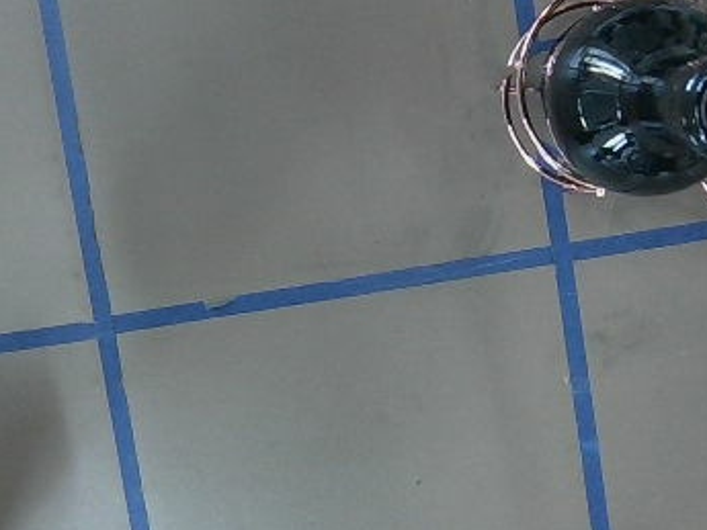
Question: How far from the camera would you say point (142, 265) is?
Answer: 50.5cm or so.

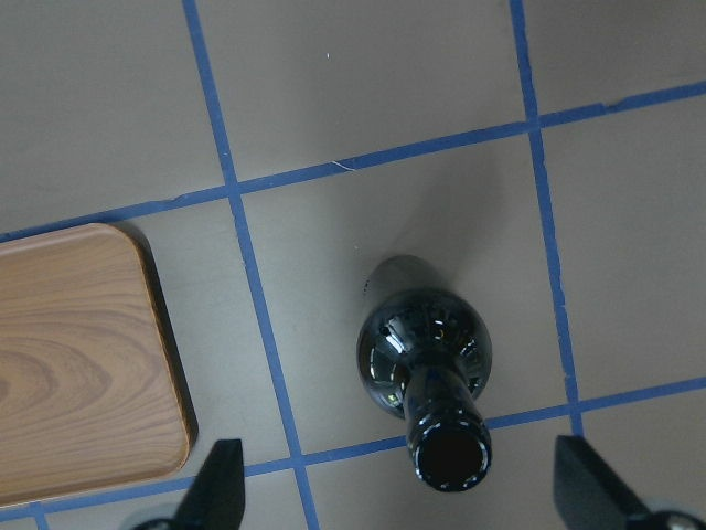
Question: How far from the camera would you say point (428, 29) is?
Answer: 38.3cm or so.

